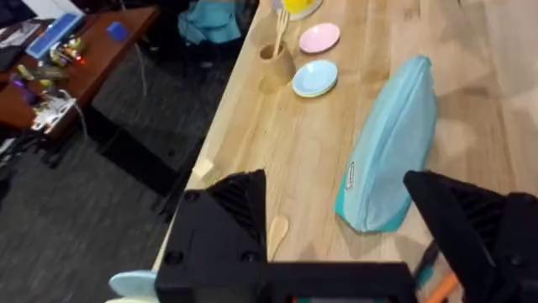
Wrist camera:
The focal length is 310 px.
Question: How much is the width of the light-blue dish near (316,76)? [metres] A rough figure will do.
Answer: Just about 0.08 m.

Question: what is distance between the pink dish near (320,37) and the bag near (391,148)
[metres] A rough figure will do.
Answer: Around 0.35 m, point to point.

Question: Before I go further, how long is the bag near (391,148)? [metres] A rough figure will do.
Answer: 0.22 m, roughly.

